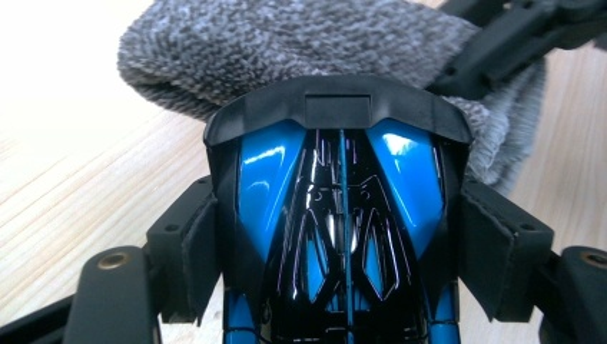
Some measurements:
Which is nearer to the camera, would you say: the point at (20, 53) or the point at (375, 155)?
Answer: That's the point at (375, 155).
Compare the depth of the point at (387, 159) and the point at (100, 55); which is closer to the camera?
Answer: The point at (387, 159) is in front.
i need the depth for the glossy blue-and-black toy car at (341, 237)
Answer: Around 7.7 cm.
Work out which of the point at (126, 16) and the point at (226, 218) is closer to the camera.
Answer: The point at (226, 218) is nearer.
The point at (82, 323) is how far from the camera?
Answer: Its depth is about 4.8 cm.
